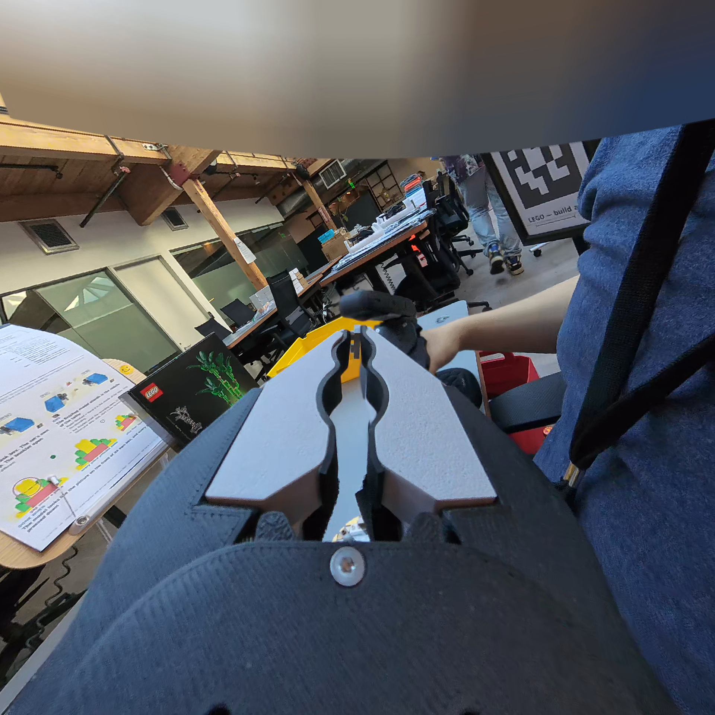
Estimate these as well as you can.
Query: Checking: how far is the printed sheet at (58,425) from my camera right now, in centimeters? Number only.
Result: 52.4
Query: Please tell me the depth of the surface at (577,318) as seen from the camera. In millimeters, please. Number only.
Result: 213
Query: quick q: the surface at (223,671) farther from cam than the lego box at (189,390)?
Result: no
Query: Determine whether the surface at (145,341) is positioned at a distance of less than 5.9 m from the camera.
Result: yes
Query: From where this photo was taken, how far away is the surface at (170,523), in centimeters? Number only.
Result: 6.0
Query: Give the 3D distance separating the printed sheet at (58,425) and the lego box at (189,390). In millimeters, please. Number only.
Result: 222
